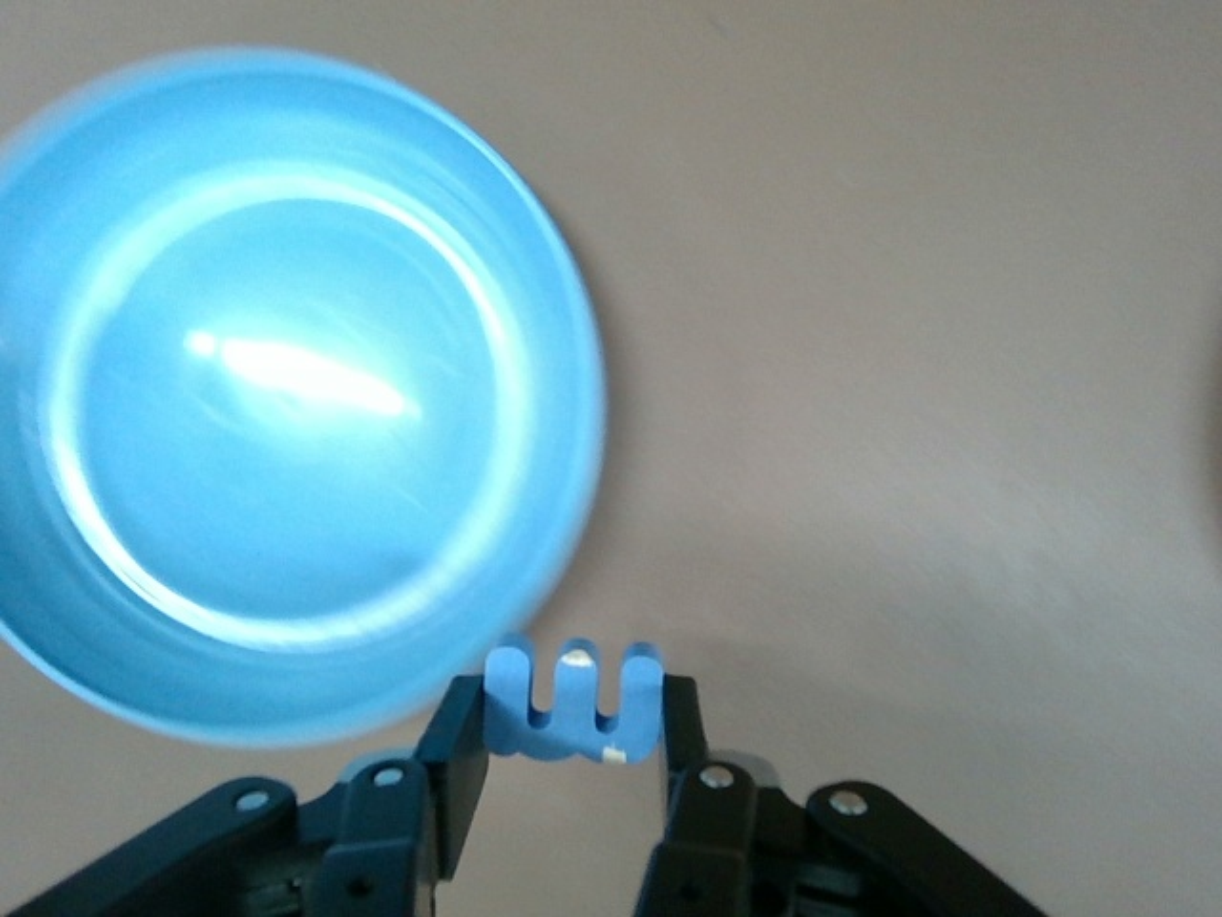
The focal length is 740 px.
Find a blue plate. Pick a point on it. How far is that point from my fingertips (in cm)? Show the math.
Where the fingertips would meet: pixel (570, 746), depth ≈ 16.4 cm
Blue plate: pixel (302, 367), depth ≈ 23.3 cm
Ahead = object depth − fingertip depth = 23.3 − 16.4 = 6.9 cm
Right of the fingertips ≈ -8.9 cm
Down from the fingertips ≈ -9.4 cm
Total distance = √(ahead² + right² + down²) = √(6.9² + (-8.9)² + (-9.4)²) = 14.7 cm
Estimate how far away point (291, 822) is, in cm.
11.0
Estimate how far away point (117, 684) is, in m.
0.217
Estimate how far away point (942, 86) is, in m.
0.243
